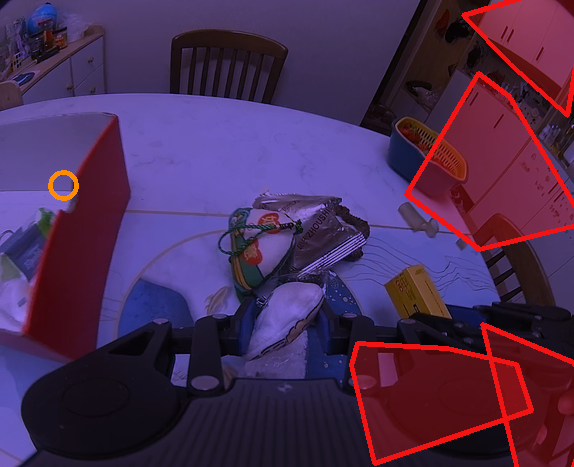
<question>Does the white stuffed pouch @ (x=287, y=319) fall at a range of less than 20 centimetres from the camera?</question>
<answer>Yes.</answer>
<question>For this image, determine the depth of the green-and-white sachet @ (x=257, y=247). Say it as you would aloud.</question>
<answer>Twenty-one centimetres.</answer>
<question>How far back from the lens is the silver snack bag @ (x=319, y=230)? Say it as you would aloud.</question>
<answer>Twenty-five centimetres.</answer>
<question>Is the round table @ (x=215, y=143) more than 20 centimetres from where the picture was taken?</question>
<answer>Yes.</answer>
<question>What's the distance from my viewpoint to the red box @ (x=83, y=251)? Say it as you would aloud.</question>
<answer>Seventeen centimetres.</answer>
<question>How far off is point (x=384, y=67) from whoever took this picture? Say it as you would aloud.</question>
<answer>One hundred three centimetres.</answer>
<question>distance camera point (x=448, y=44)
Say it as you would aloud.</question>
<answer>One hundred ninety-one centimetres.</answer>
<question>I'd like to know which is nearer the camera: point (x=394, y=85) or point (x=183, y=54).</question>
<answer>Point (x=183, y=54).</answer>
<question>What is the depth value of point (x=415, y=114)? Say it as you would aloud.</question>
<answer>Two hundred twenty-nine centimetres.</answer>
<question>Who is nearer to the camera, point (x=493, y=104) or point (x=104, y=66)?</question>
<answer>Point (x=104, y=66).</answer>
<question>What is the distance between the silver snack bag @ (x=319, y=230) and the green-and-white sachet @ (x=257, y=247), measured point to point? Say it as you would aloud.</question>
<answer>Seven centimetres.</answer>
